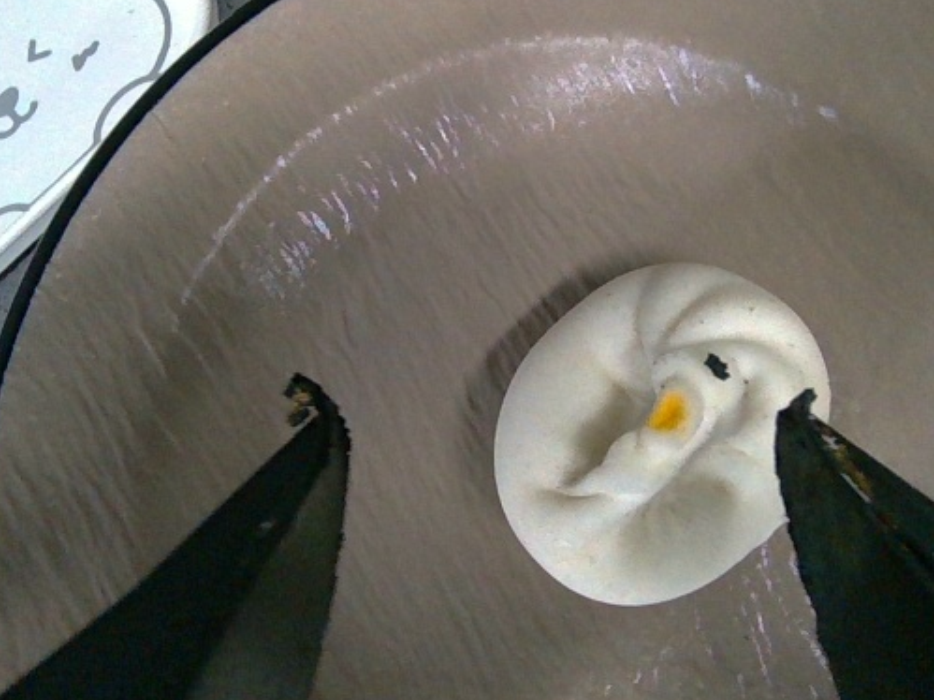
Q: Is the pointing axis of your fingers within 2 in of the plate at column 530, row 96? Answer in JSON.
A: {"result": true}
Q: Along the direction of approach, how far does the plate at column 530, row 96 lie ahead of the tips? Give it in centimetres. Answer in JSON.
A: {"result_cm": 8.4}
